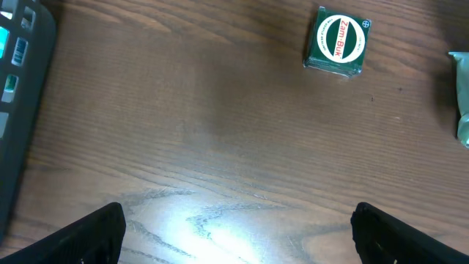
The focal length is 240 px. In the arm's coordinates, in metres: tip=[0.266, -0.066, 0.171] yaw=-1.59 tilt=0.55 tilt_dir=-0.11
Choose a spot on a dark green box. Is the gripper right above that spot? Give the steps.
Dark green box: pixel (339, 30)
Going straight down, the gripper lands at: (226, 175)
Gap right in the picture ≈ 0.125 m
Gap up in the picture ≈ 0.165 m
Picture right, in the arm's axes = (cos(yaw), sin(yaw)) = (cos(-1.59), sin(-1.59)) = (-0.019, -1.000)
Picture up, in the arm's axes = (-sin(yaw), cos(yaw)) = (1.000, -0.019)
Move = gap right × picture right + gap up × picture up = 0.125 × (-0.019, -1.000) + 0.165 × (1.000, -0.019) = (0.163, -0.128) m
Target = tip + move = (0.266, -0.066) + (0.163, -0.128) = (0.429, -0.194) m
Distance to move = √(0.163² + (-0.128)²) = 0.207 m
Lined up (within 0.02 m)? 0.207 ≥ 0.02, so no
